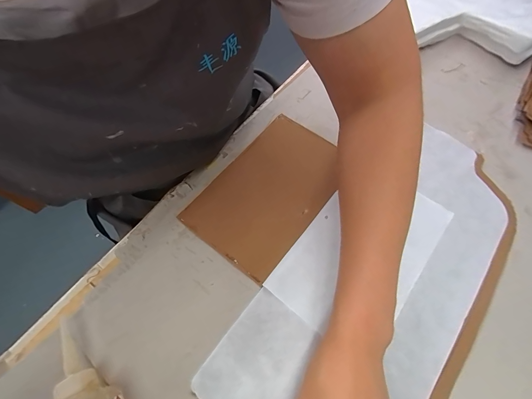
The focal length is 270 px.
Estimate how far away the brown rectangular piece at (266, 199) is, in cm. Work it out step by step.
Opposite edges: (314, 132), (218, 253)
Physical span ≈ 19.3 cm
Apparent span = √((314 - 218)² + (253 - 132)²) = 154 px
Distance from the camera = focal length × physical span / apparent span = 270 × 19.3 / 154 = 33.8 cm
